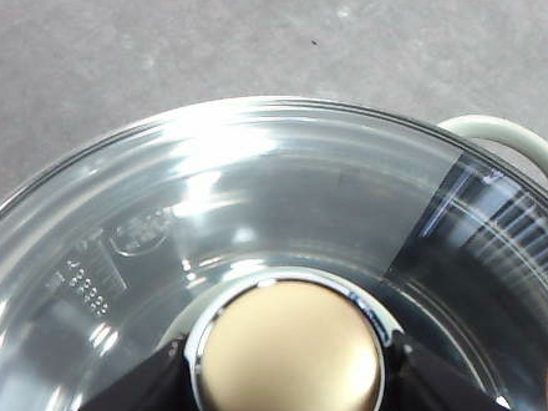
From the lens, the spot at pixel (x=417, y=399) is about 0.107 metres away.
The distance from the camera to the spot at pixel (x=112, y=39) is 0.435 metres.
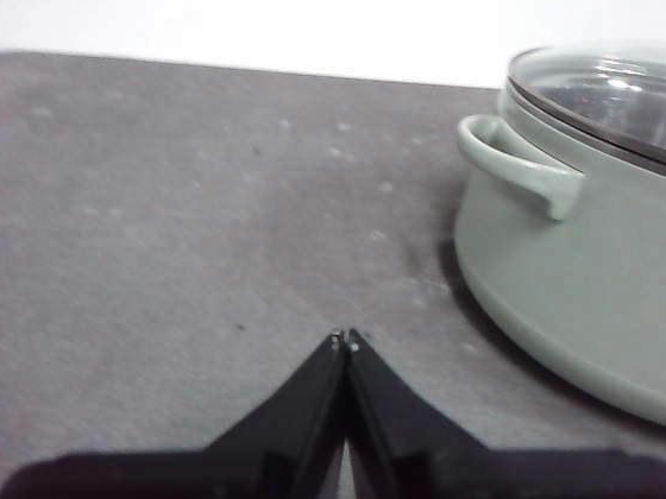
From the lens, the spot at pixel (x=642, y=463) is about 0.055 metres away.
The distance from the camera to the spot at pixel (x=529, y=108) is 0.263 metres.
